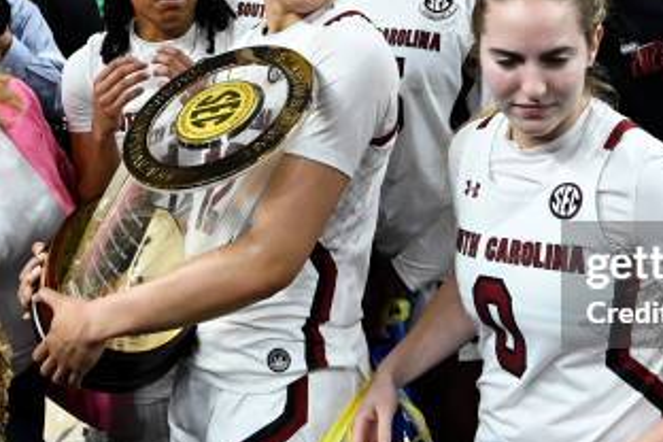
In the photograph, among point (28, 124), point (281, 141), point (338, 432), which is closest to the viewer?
point (281, 141)

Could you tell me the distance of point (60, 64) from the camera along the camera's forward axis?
3.97 metres

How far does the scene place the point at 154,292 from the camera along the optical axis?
1986 millimetres

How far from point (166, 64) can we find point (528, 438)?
1190mm

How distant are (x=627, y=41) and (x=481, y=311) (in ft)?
4.34

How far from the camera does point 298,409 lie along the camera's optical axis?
88.8 inches

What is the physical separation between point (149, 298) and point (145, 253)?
22 centimetres

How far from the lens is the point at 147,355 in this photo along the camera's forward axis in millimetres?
2316

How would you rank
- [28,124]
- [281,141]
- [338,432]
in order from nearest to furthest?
[281,141], [338,432], [28,124]

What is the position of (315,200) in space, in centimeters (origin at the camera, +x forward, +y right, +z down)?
(206, -2, -3)

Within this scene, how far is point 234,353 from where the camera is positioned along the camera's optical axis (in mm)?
2291

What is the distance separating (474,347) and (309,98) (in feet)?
3.52

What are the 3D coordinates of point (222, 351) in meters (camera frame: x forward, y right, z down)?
(2.31, -0.19, 0.23)

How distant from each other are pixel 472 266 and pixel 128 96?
0.88m

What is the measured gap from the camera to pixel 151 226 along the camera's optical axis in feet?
7.10

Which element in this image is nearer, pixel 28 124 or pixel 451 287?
pixel 451 287

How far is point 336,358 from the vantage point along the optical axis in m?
2.29

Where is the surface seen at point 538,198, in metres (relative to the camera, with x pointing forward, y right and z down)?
(2.02, 0.32, -0.03)

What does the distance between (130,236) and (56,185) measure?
603mm

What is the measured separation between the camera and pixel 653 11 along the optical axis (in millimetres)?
3202

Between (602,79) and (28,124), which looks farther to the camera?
(28,124)

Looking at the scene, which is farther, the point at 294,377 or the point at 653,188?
the point at 294,377

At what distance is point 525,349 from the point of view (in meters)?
2.04
